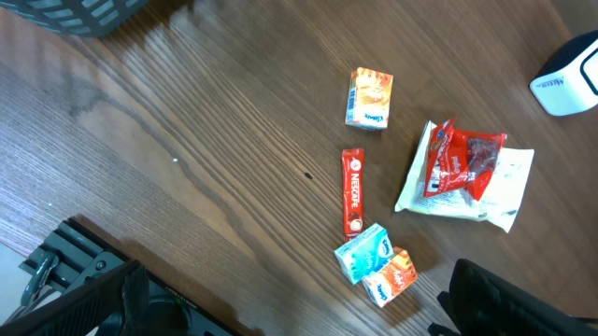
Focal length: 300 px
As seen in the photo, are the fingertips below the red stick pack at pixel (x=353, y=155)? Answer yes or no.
yes
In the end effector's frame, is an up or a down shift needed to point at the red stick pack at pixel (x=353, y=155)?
down
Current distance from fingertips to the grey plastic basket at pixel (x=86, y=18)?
30.7 centimetres
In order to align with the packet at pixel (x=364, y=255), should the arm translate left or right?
right
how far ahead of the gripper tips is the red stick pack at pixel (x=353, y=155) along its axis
30.9 centimetres
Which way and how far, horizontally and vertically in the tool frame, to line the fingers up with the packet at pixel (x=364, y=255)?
right: 8.6 centimetres and down: 20.6 centimetres
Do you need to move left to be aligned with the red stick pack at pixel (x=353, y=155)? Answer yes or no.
no
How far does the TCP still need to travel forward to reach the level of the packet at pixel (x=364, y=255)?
23.8 centimetres
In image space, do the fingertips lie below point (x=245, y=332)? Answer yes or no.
no
